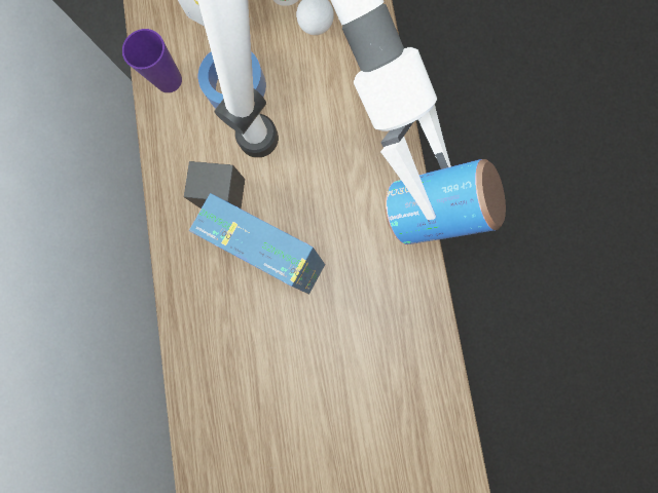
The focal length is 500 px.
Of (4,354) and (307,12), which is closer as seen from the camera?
(4,354)

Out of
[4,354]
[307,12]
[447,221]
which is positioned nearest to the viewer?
[447,221]

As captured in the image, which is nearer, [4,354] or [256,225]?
[256,225]

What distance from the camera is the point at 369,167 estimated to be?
880 millimetres

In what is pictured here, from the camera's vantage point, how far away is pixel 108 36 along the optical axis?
163.1 centimetres

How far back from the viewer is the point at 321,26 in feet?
2.880

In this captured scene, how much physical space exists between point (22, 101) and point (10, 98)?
0.102 ft

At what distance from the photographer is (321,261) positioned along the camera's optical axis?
0.793m

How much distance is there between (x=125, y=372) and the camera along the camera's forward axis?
111.5cm

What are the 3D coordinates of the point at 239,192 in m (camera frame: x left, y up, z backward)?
(0.155, 0.093, -0.862)

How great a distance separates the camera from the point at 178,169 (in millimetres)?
905

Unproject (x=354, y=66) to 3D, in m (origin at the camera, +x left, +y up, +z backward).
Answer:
(-0.046, 0.329, -0.910)

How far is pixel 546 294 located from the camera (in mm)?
1414

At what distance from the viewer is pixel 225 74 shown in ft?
1.853

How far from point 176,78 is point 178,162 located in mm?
151

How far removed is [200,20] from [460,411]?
0.829 m

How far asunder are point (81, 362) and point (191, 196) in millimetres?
417

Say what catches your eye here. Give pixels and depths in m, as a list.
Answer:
- cup (146, 53): 0.878 m
- ball (315, 15): 0.865 m
- box (258, 243): 0.659 m
